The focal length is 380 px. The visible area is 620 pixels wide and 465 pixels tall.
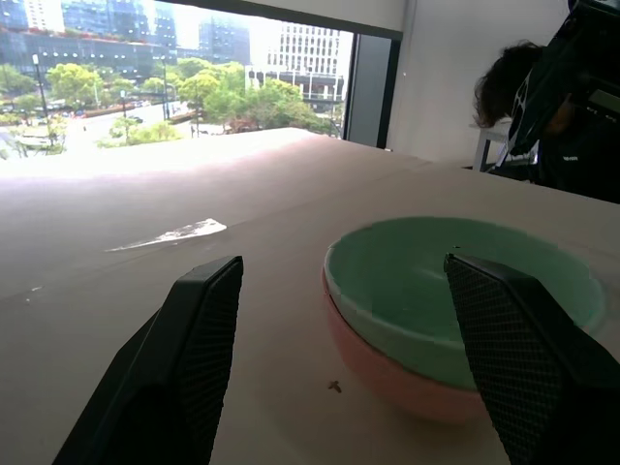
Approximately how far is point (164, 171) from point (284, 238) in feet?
0.91

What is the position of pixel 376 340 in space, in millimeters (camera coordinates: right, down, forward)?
(27, 44, 160)

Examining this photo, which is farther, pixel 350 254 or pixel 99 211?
pixel 99 211

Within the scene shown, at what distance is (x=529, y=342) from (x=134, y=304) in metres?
0.26

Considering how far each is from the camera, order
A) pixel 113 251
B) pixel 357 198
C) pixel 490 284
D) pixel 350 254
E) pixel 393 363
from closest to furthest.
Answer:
pixel 490 284 → pixel 393 363 → pixel 350 254 → pixel 113 251 → pixel 357 198

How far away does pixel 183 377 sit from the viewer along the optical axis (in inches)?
2.46

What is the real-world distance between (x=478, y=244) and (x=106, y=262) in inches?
11.25

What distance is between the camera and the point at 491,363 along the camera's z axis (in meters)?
0.08

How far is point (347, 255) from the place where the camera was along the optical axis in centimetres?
23.2

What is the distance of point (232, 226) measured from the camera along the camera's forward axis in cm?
39.6

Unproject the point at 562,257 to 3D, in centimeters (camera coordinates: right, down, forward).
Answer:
(14.6, 1.4, 22.2)

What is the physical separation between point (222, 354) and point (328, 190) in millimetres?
454

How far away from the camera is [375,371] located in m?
0.17

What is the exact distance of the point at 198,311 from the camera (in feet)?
0.23

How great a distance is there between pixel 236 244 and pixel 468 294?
28.7cm

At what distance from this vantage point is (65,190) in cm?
46.7

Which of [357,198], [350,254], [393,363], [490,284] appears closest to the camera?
[490,284]

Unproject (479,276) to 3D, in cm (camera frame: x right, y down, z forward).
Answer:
(3.8, 1.0, 8.7)

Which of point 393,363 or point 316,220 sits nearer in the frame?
point 393,363

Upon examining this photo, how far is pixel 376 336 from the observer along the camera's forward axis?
0.16 metres

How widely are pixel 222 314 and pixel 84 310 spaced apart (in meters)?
0.22

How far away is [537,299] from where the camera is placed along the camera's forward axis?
0.07 meters

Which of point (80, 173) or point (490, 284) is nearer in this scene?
point (490, 284)
